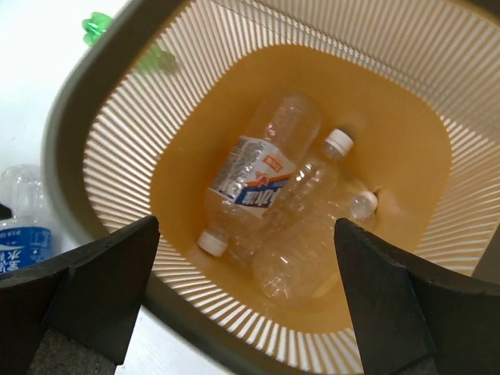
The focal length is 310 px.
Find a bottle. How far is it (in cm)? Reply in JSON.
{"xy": [282, 130], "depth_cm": 32.1}
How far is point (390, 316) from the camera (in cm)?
8.7
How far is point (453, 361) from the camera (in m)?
0.06
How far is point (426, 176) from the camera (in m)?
0.27
